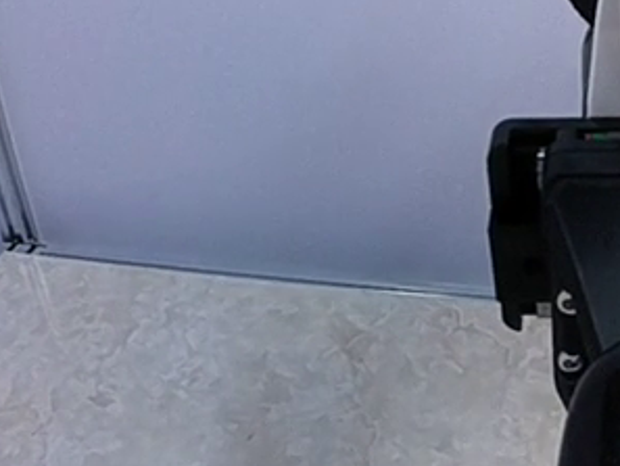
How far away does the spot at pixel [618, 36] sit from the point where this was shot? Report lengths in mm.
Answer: 158
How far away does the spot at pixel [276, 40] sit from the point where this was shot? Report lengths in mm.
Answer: 635
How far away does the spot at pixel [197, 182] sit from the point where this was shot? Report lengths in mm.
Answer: 737
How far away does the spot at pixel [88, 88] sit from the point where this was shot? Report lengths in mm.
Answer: 721
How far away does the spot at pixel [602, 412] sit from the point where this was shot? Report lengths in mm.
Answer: 99
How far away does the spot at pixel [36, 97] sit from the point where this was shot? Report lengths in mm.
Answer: 747
